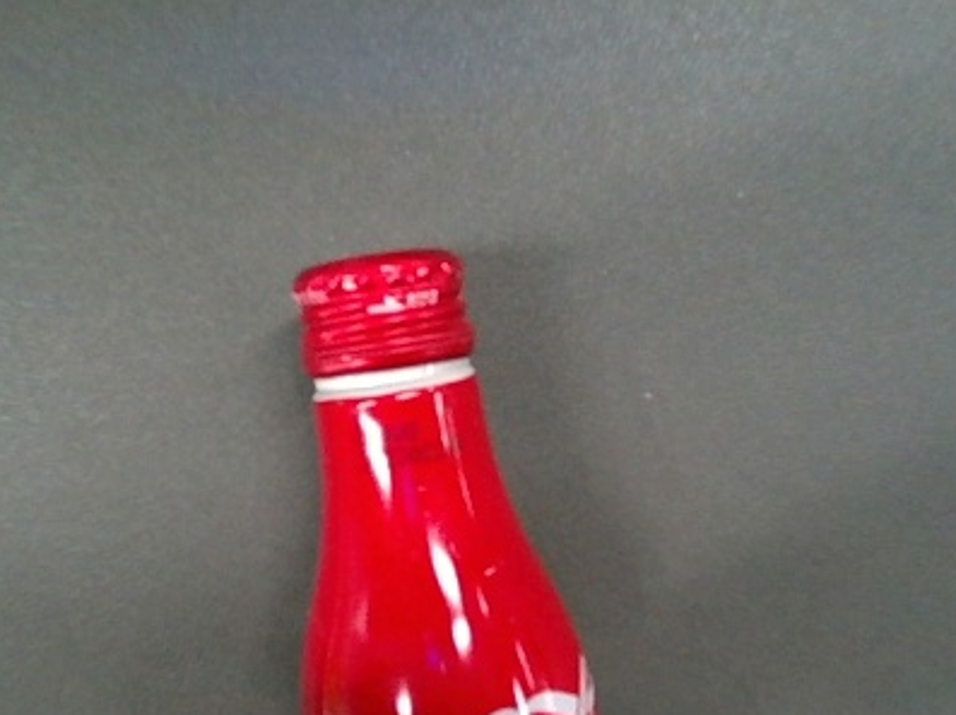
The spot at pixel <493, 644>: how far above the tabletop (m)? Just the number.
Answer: 0.046
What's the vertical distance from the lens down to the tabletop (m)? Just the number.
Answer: 0.178
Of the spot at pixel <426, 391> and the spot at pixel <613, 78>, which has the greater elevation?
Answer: spot at pixel <426, 391>
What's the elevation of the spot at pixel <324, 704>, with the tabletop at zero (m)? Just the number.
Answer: 0.041
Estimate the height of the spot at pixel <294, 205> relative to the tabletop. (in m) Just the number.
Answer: 0.000
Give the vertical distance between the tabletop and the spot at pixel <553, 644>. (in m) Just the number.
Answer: 0.040
